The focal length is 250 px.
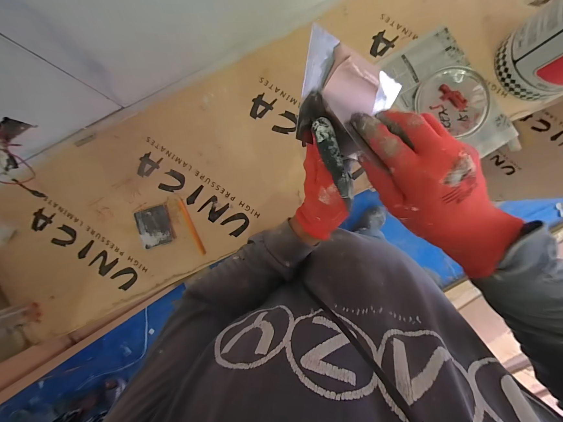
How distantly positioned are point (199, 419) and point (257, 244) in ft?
0.627

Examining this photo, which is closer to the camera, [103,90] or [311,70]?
[311,70]

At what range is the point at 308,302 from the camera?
0.276 metres

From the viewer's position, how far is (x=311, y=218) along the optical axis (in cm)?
30.1

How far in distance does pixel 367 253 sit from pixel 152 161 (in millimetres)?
518

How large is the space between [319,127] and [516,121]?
1.252 meters

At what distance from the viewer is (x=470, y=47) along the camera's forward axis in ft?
1.757

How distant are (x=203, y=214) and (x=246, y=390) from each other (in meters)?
0.437

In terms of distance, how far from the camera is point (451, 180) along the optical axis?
0.665 feet

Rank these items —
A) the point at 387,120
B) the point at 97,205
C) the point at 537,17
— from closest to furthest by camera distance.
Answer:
the point at 387,120 < the point at 537,17 < the point at 97,205

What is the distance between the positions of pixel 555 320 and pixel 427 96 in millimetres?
468

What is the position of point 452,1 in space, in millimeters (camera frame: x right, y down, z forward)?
(374, -459, 538)

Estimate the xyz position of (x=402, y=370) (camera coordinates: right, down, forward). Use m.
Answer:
(0.097, 0.129, 0.199)

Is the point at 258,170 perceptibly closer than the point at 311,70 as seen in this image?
No

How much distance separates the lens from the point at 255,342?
9.00 inches

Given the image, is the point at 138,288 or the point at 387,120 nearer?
the point at 387,120

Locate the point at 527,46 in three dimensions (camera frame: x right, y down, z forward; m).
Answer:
(0.462, -0.309, 0.461)

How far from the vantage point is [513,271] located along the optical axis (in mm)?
218

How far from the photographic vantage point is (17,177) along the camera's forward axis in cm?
53.4

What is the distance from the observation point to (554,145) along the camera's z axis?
0.950 metres

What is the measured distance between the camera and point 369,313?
0.259 m

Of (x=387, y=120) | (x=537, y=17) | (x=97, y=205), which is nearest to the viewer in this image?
(x=387, y=120)

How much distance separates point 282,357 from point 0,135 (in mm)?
690
